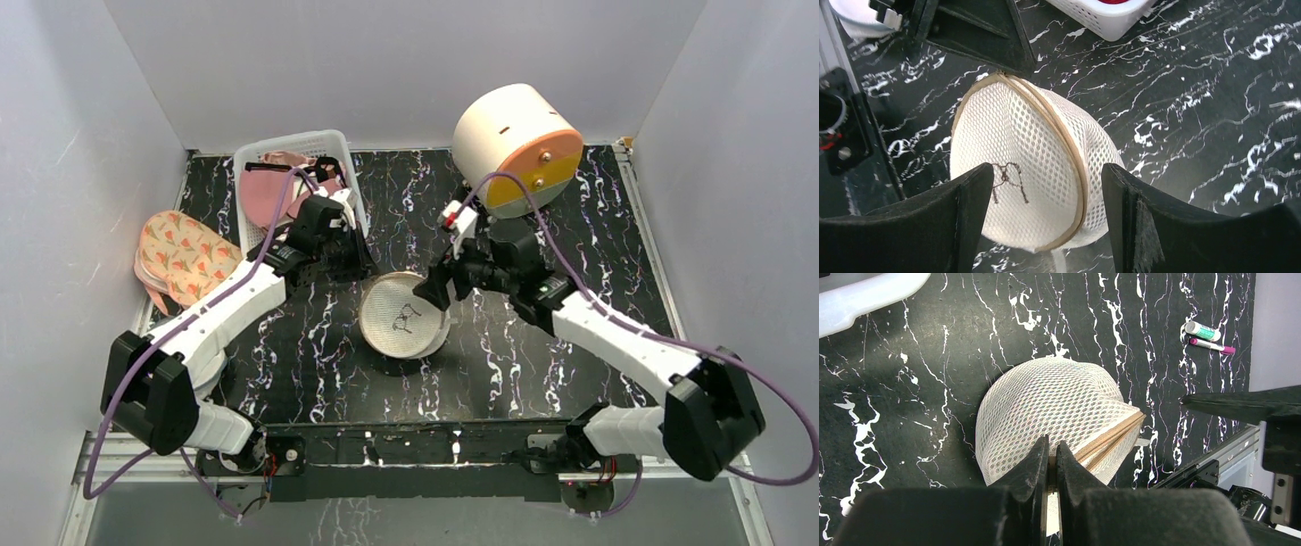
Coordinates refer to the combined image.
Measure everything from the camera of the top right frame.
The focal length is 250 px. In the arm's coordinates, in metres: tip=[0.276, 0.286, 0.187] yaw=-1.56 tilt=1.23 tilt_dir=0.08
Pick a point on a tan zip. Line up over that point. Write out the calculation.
Tan zip: at (1077, 165)
Where the gripper would land: (1057, 179)
Error right in the image: about 0.016 m
Error up in the image: about 0.008 m
Image right, in the arm's axes = (cos(yaw), sin(yaw)) = (cos(-1.56), sin(-1.56)) = (0.011, -1.000)
Image up, in the arm's axes = (-sin(yaw), cos(yaw)) = (1.000, 0.011)
Move = error right * image right + error up * image up = 0.016 * (0.011, -1.000) + 0.008 * (1.000, 0.011) = (0.008, -0.016) m
Goal = tip + move = (0.276, 0.286) + (0.008, -0.016) = (0.284, 0.270) m
Distance to move = sqrt(0.008^2 + (-0.016)^2) = 0.018 m
Lined up to begin with (within 0.02 m)? 0.018 < 0.02, so yes
